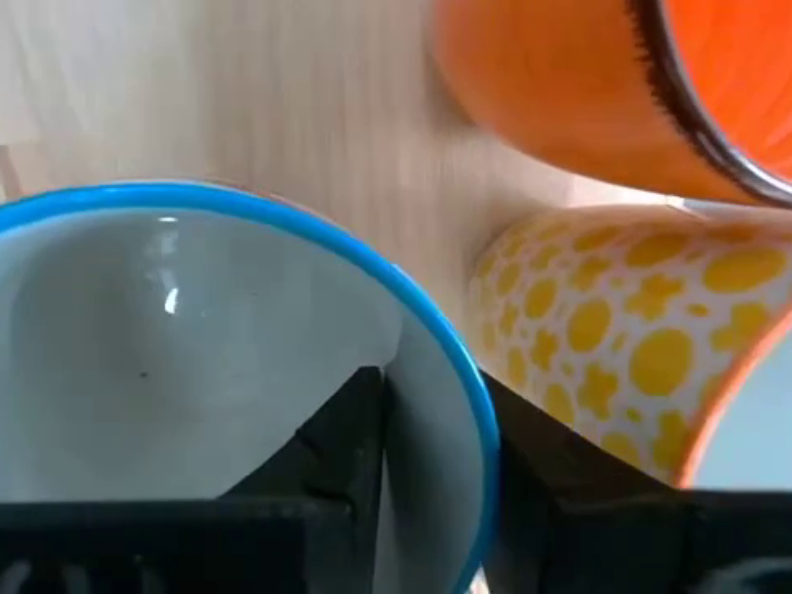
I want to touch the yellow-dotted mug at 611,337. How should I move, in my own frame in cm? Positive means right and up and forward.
[+3.5, +1.3, -0.3]
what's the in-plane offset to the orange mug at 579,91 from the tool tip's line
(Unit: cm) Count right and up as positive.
[+2.2, +5.7]
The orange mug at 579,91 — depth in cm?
8.3
